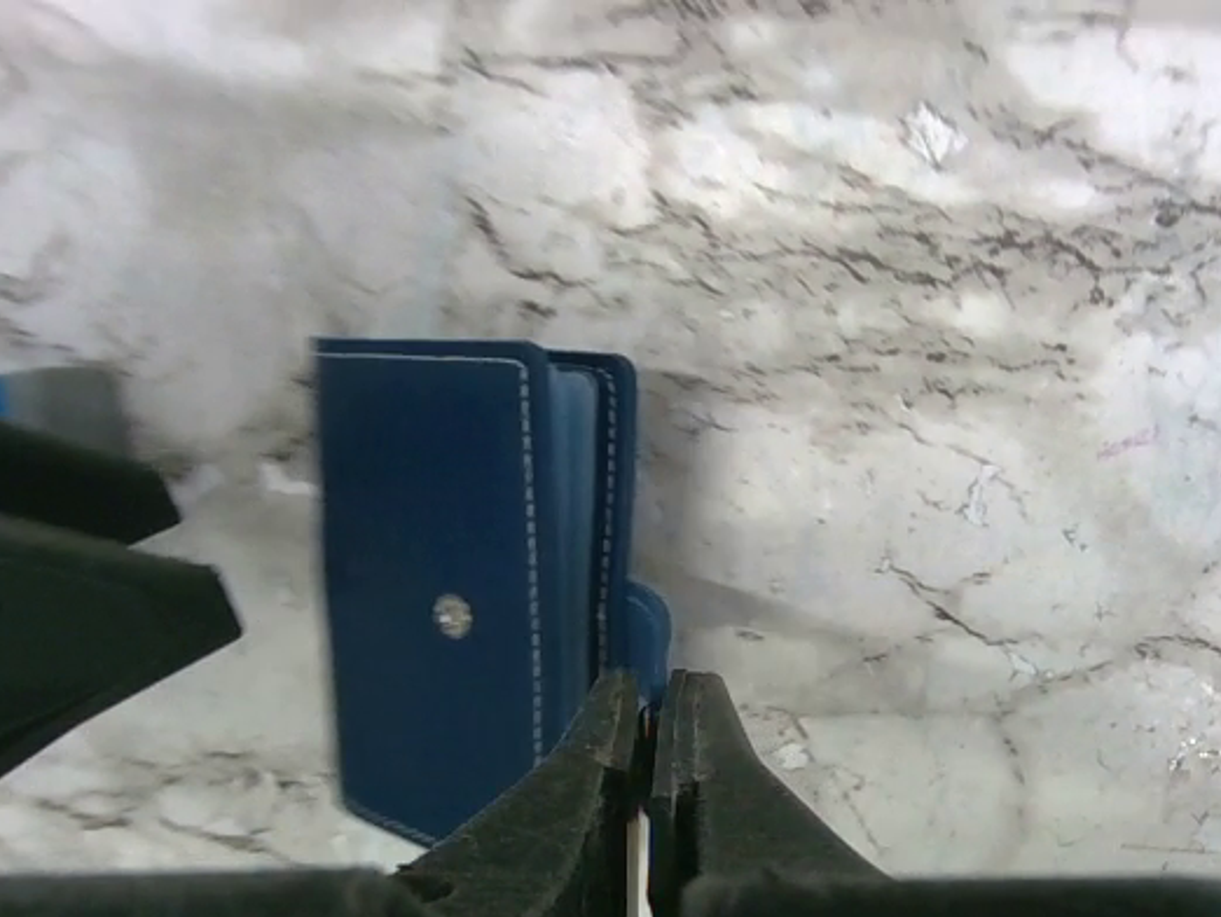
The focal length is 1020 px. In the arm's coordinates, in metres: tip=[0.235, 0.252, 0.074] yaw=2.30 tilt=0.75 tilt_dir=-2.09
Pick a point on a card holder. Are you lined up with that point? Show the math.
Card holder: at (478, 433)
Where the gripper would land if lowered vertically: (758, 608)
Error right in the picture ≈ -0.042 m
Error up in the picture ≈ 0.037 m
Picture right, in the arm's axes = (cos(yaw), sin(yaw)) = (cos(2.30), sin(2.30)) = (-0.666, 0.746)
Picture up, in the arm's axes = (-sin(yaw), cos(yaw)) = (-0.746, -0.666)
Move = error right × picture right + error up × picture up = -0.042 × (-0.666, 0.746) + 0.037 × (-0.746, -0.666) = (0.000, -0.056) m
New position = tip + move = (0.235, 0.252) + (0.000, -0.056) = (0.235, 0.196) m
Distance to move = √(0.000² + (-0.056)²) = 0.056 m
Lined up (within 0.02 m)? 0.056 ≥ 0.02, so no
